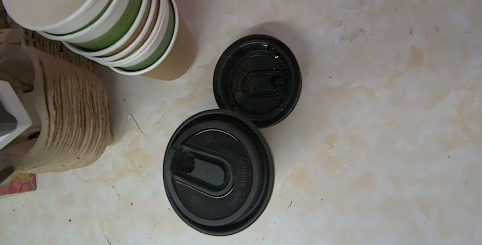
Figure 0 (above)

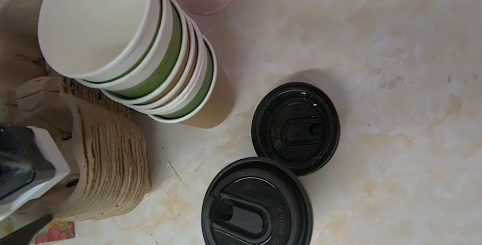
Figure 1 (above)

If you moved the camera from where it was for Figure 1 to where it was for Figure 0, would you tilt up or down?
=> down
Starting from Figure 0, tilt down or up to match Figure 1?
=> up
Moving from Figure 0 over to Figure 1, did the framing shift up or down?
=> up
